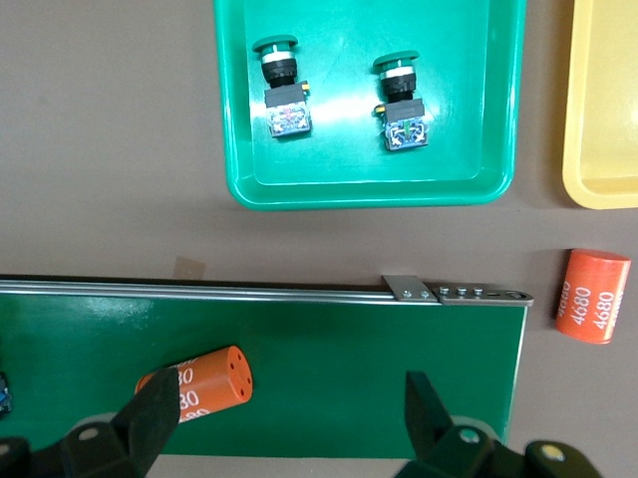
- If someone blew on the orange cylinder at column 596, row 274 from the side facing away from the middle of the photo, which way would it drift in the image, right or left?
- left
- If someone blew on the orange cylinder at column 596, row 274 from the side facing away from the middle of the photo, which way would it drift in the image, right or left?
- left
